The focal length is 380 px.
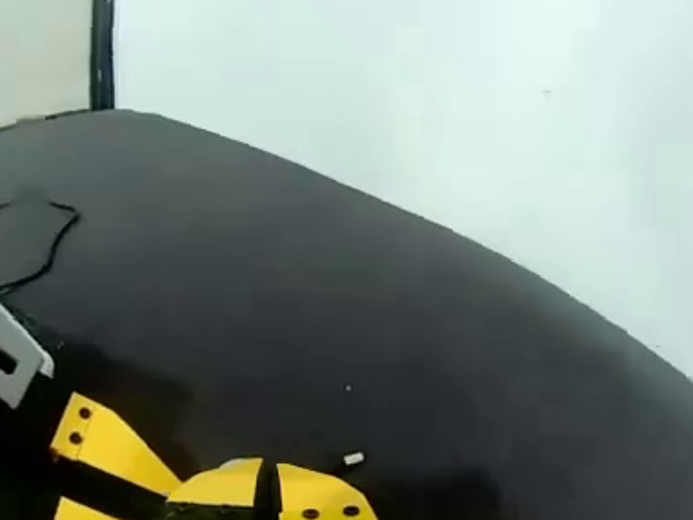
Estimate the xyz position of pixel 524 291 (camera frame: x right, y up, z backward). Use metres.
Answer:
(0.142, -0.022, -0.280)

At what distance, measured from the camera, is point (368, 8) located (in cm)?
31.9

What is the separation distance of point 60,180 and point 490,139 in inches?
15.93

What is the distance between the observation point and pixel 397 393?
169mm

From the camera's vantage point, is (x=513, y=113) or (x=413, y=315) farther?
(x=513, y=113)

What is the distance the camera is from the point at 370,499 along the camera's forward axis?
12.0cm

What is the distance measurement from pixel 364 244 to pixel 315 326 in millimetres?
106

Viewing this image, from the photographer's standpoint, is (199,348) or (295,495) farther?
(199,348)

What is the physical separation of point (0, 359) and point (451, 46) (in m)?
0.367

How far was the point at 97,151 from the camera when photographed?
382 mm

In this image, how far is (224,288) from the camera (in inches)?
8.21

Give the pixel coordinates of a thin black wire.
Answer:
(57,240)

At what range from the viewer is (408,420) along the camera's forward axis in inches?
6.15

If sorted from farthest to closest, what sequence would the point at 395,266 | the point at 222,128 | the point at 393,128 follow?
the point at 222,128 → the point at 393,128 → the point at 395,266

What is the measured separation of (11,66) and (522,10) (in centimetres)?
85.4

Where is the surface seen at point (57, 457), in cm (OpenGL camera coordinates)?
(-7.9, -5.5, -7.3)

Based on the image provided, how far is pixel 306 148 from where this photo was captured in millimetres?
418

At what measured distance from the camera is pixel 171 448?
0.387ft
